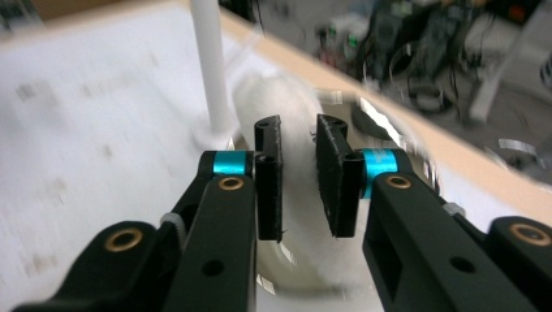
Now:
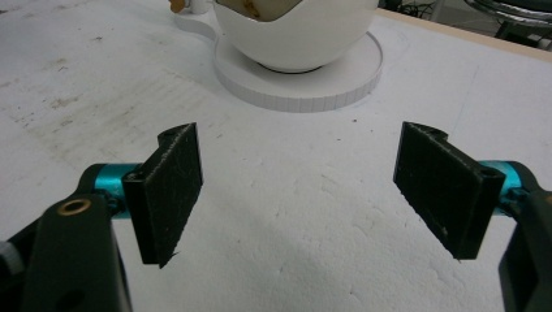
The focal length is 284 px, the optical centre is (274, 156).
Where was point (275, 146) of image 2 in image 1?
out of view
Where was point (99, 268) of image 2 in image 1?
on the gripper
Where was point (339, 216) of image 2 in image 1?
out of view
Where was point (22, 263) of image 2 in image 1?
on the gripper
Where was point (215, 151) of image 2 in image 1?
out of view
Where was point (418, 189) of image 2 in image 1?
on the gripper
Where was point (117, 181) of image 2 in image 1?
on the gripper
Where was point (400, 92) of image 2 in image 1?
out of view
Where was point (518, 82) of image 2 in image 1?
out of view
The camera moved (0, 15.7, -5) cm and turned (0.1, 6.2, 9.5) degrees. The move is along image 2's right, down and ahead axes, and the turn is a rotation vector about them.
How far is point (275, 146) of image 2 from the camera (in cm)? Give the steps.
Match in image 1: out of view, so can't triangulate
Depth by eye ≈ 20.7 cm
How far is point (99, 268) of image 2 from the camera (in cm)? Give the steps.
Match in image 1: it moves with the camera, so can't triangulate
Depth by eye ≈ 5.0 cm
